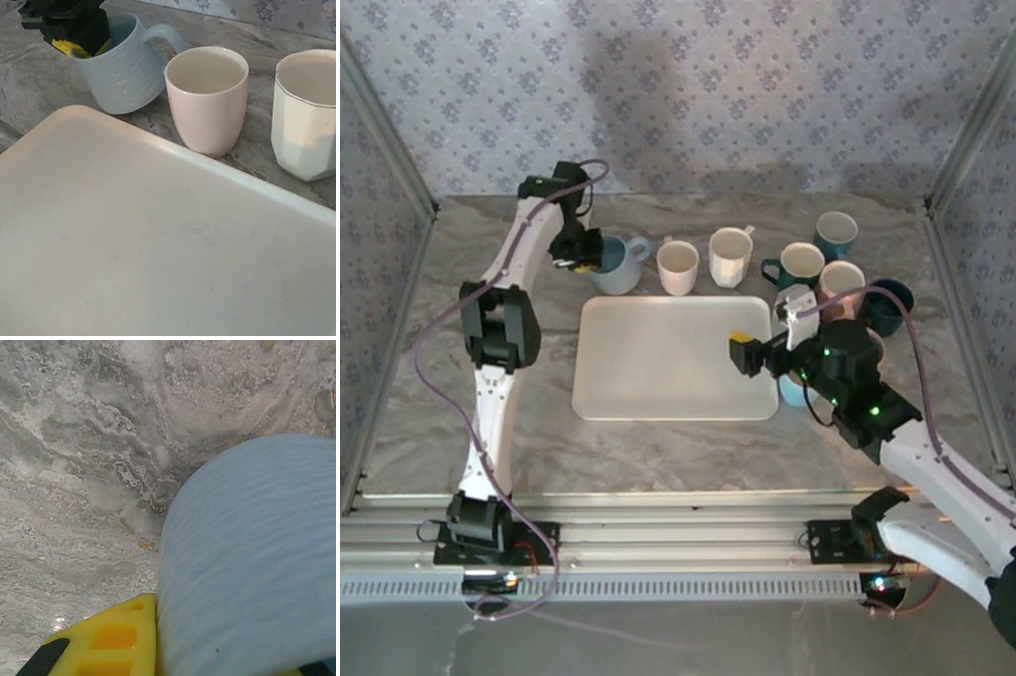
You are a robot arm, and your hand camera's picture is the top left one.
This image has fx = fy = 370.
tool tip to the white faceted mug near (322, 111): 23 cm
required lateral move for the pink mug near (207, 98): Right
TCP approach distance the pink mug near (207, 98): 23 cm
